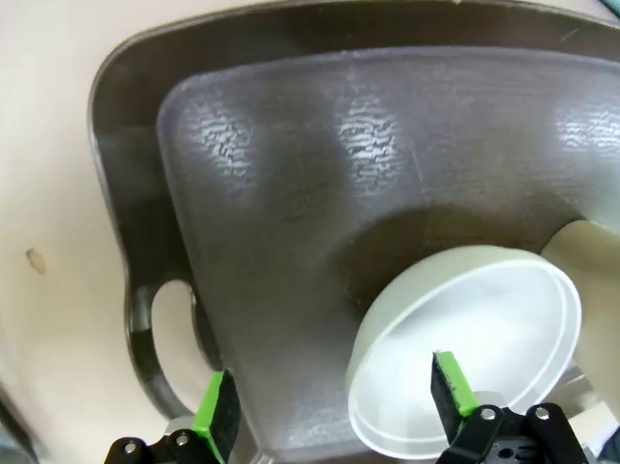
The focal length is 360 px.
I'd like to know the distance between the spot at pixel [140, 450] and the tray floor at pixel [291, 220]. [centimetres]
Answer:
About 11.1 cm.
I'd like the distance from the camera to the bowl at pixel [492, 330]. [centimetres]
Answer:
About 17.2 cm.
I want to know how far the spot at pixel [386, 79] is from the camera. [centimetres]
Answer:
Roughly 14.4 cm from the viewpoint.
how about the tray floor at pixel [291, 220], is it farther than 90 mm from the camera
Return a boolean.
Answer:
true
